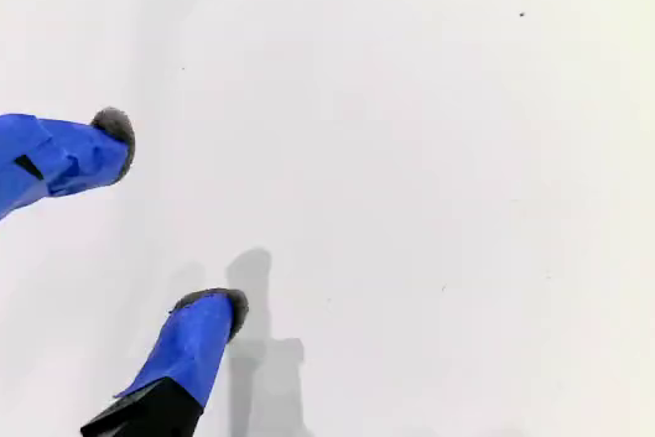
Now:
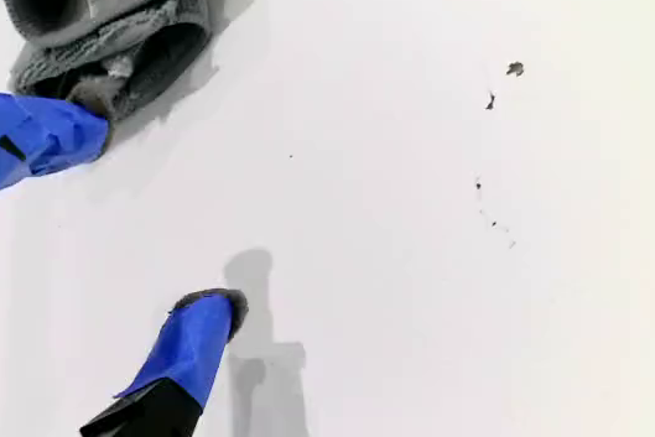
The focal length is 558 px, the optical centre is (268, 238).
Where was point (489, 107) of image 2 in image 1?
out of view
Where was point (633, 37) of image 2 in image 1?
out of view
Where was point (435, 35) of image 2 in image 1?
out of view
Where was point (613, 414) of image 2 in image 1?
out of view
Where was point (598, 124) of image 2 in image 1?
out of view
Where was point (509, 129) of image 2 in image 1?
out of view
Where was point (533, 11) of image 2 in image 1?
out of view
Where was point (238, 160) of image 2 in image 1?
[442, 39]
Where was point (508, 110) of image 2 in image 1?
out of view
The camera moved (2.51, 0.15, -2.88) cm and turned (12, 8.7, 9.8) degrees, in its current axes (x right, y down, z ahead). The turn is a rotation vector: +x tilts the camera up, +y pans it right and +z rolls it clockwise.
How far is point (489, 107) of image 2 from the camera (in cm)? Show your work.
Same point in image 1: out of view, so can't triangulate
Depth ~ 13.2 cm
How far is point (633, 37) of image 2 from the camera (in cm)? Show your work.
Same point in image 1: out of view, so can't triangulate
Depth ~ 11.6 cm
